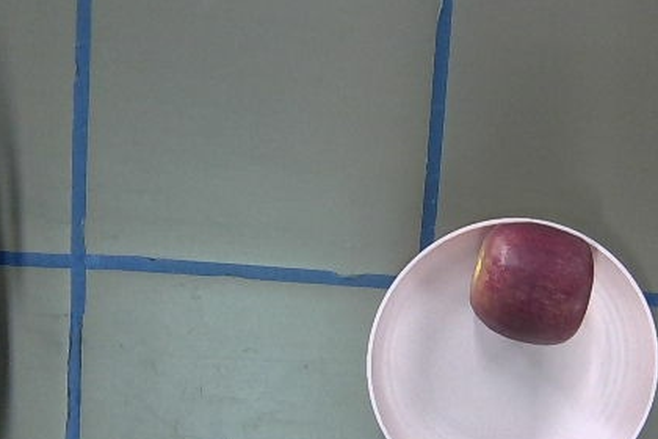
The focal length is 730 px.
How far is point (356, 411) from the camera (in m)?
0.53
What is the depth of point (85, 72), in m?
0.49
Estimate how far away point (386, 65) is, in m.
0.50
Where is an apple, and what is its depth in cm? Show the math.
Location: (533, 278)
Edges: (475, 268), (589, 297)
Size in pixels = sqrt((589 - 475)**2 + (297 - 268)**2) = 118 px
Physical size ~ 7.0 cm
Distance = focal length * physical size / size in pixels = 730 * 7.0 / 118 = 43.3 cm
